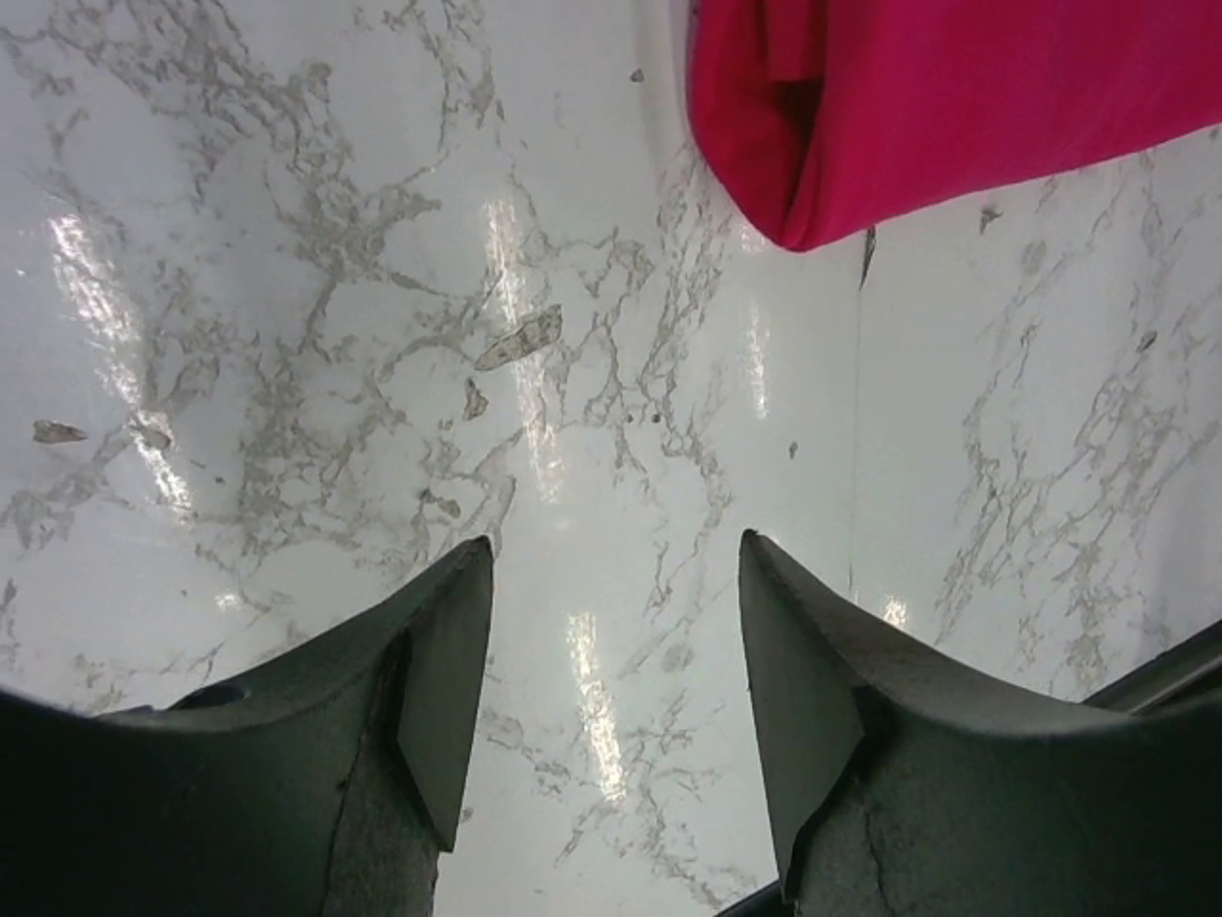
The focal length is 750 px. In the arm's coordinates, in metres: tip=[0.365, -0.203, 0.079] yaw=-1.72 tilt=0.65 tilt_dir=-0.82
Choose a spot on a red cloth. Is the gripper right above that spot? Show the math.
Red cloth: at (846, 115)
Going straight down, the gripper lands at: (509, 443)
Gap right in the picture ≈ 0.074 m
Gap up in the picture ≈ 0.083 m
Picture right, in the arm's axes = (cos(yaw), sin(yaw)) = (cos(-1.72), sin(-1.72)) = (-0.149, -0.989)
Picture up, in the arm's axes = (-sin(yaw), cos(yaw)) = (0.989, -0.149)
Move = gap right × picture right + gap up × picture up = 0.074 × (-0.149, -0.989) + 0.083 × (0.989, -0.149) = (0.071, -0.086) m
New position = tip + move = (0.365, -0.203) + (0.071, -0.086) = (0.436, -0.289) m
Distance to move = √(0.071² + (-0.086)²) = 0.112 m
Lined up (within 0.02 m)? 0.112 ≥ 0.02, so no
